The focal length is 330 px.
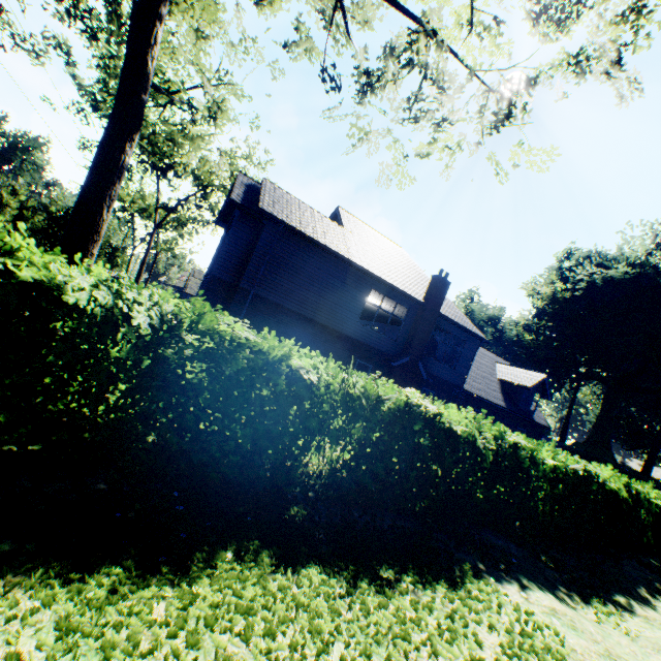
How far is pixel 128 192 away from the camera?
43844 mm

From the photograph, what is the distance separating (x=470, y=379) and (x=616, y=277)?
2905 cm

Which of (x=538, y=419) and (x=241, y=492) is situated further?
(x=538, y=419)

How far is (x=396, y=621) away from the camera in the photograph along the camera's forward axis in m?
3.72

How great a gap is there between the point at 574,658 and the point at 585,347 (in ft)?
167

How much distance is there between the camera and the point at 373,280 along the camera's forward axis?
17.4 m

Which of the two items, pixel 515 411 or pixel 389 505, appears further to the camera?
pixel 515 411

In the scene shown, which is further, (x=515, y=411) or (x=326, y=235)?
(x=515, y=411)

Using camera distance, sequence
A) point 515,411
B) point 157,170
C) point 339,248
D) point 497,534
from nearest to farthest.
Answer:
point 497,534, point 339,248, point 515,411, point 157,170

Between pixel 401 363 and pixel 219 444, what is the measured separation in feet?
46.6

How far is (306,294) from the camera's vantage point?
15.9 meters

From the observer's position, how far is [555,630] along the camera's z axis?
15.5 ft

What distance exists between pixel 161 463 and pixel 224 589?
223cm

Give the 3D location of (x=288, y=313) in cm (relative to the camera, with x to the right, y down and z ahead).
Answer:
(-197, -80, 1559)

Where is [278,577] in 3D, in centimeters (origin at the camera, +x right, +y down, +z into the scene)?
(-58, 274, 366)

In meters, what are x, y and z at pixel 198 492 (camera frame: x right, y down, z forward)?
(-1.84, 2.26, 4.63)

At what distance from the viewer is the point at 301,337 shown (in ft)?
52.5

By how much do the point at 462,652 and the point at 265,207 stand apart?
14770 mm

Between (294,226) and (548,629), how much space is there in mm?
14461

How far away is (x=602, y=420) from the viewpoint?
149 feet

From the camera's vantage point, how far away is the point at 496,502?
8188 mm

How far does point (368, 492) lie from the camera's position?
21.5 feet

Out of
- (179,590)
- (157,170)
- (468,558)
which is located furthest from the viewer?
(157,170)
